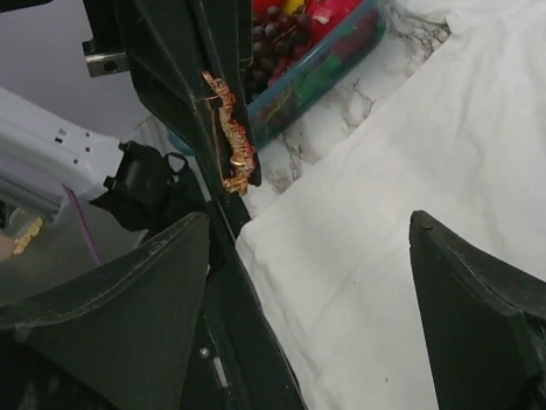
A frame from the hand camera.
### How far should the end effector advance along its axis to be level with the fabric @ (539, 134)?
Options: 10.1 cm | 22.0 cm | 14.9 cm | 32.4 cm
22.0 cm

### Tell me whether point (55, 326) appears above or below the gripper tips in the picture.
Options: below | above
below

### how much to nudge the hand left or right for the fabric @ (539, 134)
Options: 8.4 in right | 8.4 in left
8.4 in right

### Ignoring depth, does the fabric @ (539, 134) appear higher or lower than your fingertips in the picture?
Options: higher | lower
higher

